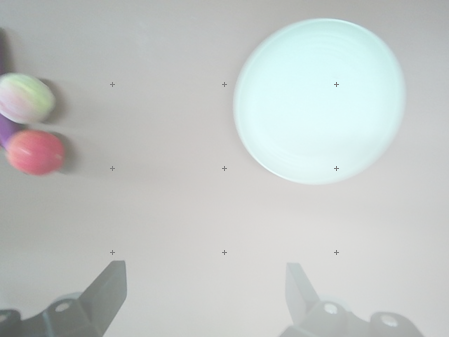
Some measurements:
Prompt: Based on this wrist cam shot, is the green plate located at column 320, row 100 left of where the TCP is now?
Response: no

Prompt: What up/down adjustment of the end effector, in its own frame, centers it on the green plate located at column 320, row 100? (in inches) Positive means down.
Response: -5

